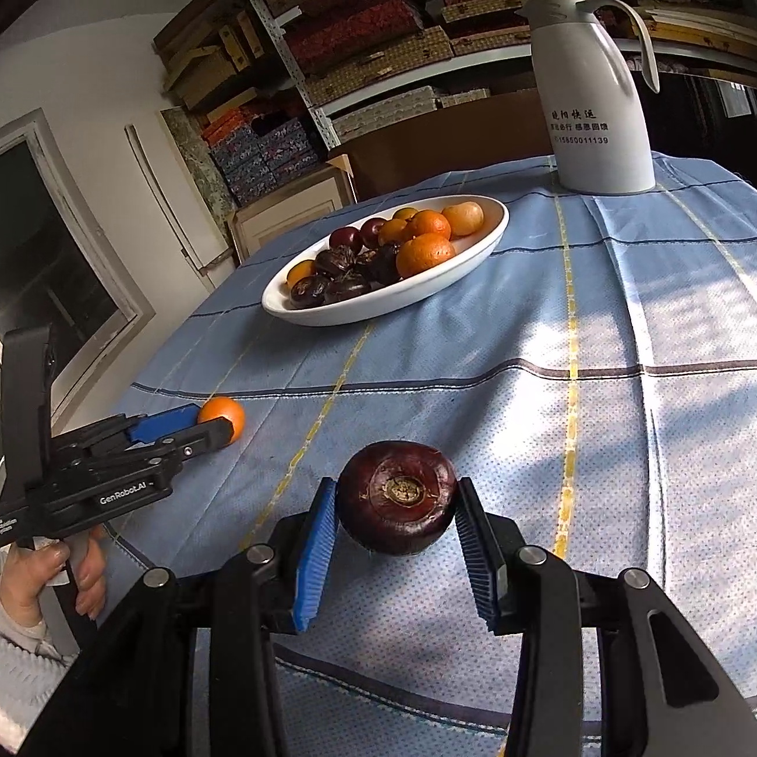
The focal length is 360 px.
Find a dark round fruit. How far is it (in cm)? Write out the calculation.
Location: (393, 487)
Edges: (336, 493), (452, 502)
Apparent size = sqrt((452 - 336)^2 + (502 - 493)^2) = 116 px
True size: about 3.8 cm
Distance = focal length * true size / apparent size = 360 * 3.8 / 116 = 11.8 cm
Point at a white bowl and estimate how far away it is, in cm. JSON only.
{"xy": [474, 248], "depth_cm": 23.9}
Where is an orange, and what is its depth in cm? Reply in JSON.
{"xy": [425, 251], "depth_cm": 24.5}
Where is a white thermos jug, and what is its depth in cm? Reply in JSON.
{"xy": [584, 137], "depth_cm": 29.5}
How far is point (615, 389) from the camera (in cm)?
15.8
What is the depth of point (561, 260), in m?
0.26
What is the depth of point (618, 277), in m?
0.21
